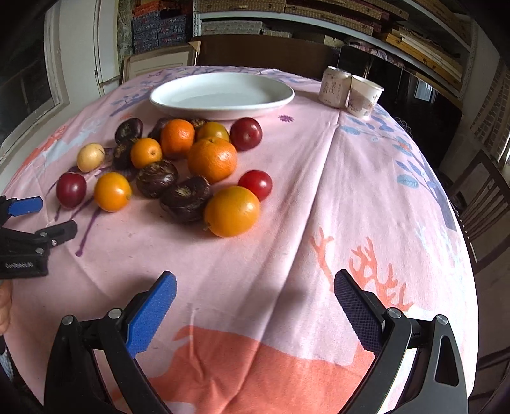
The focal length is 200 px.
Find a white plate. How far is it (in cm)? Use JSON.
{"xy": [223, 95], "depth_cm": 32.4}
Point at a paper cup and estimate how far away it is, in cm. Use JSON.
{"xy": [365, 92], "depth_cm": 28.7}
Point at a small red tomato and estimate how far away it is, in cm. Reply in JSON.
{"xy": [257, 182], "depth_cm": 15.7}
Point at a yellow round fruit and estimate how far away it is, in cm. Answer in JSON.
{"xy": [231, 213], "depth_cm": 13.0}
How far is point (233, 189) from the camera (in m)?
0.14
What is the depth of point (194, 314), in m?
0.11
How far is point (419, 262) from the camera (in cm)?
14.0
